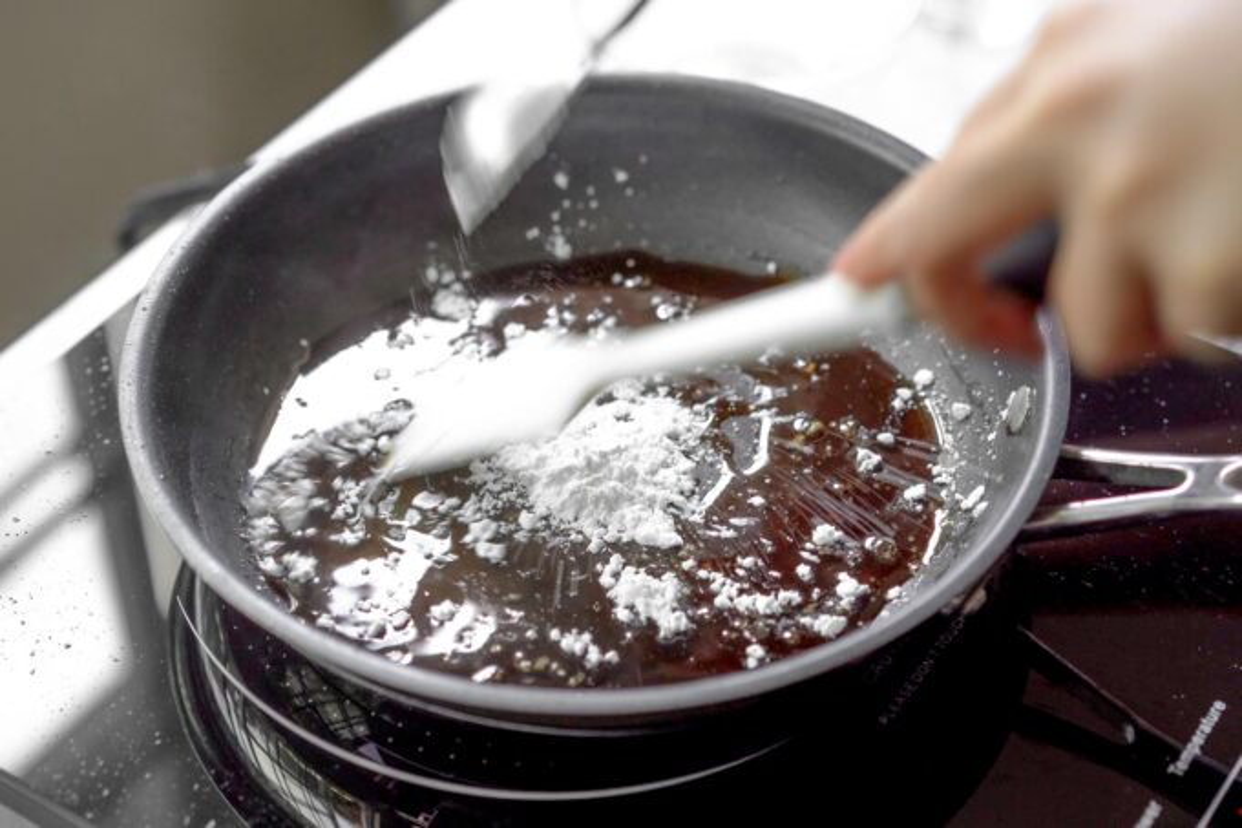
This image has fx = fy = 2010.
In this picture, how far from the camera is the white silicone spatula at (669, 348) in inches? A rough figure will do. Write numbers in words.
Nineteen inches
